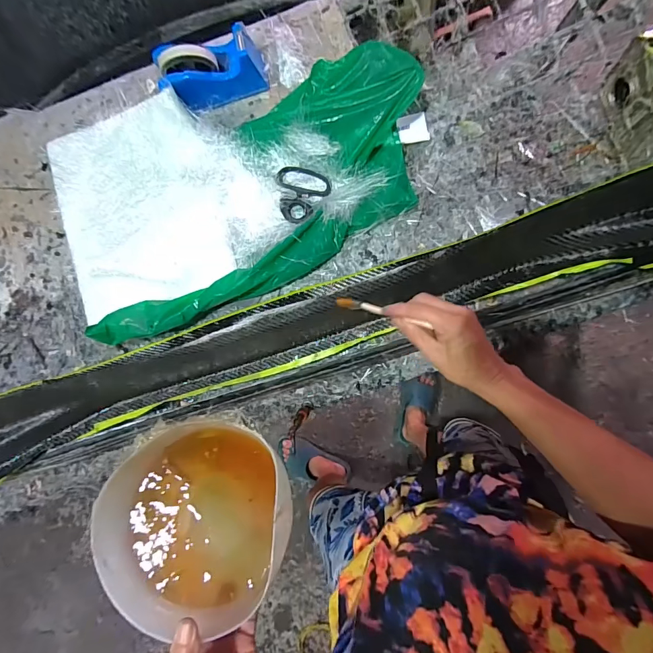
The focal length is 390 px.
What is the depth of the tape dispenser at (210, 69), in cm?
59.9
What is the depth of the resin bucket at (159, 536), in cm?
37.9
